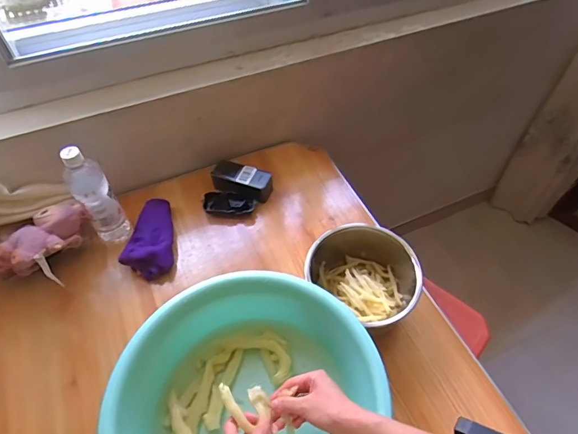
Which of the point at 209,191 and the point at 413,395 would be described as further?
the point at 209,191

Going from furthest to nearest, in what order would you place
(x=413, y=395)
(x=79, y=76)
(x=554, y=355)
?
(x=554, y=355) → (x=79, y=76) → (x=413, y=395)

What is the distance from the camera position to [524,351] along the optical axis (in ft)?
5.82

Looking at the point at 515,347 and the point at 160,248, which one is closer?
the point at 160,248

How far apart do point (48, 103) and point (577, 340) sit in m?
2.11

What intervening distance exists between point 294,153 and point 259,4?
33.2cm

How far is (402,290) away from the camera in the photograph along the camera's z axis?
776 mm

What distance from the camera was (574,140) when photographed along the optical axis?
1509mm

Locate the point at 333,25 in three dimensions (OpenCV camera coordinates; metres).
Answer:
(0.100, -0.428, 0.897)

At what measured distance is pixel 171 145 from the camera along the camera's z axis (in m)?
0.87

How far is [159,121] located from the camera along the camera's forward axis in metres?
0.84

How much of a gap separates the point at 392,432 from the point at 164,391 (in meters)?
0.35

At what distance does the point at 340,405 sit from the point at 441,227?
5.686ft

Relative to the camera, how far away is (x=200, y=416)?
2.058ft

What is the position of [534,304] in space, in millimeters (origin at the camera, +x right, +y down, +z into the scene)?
(1147, 408, 1845)

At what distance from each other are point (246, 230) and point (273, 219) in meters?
0.07

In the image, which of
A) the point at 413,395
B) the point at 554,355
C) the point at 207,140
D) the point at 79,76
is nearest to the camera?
the point at 413,395

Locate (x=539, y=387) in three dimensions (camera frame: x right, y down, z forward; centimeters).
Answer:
(110.8, 75.4, 174.4)

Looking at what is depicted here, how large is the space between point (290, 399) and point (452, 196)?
169.8 centimetres

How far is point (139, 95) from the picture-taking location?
80.7cm

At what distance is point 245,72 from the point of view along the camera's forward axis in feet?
2.79

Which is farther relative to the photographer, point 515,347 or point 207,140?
point 515,347

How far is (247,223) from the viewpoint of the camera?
0.88 meters
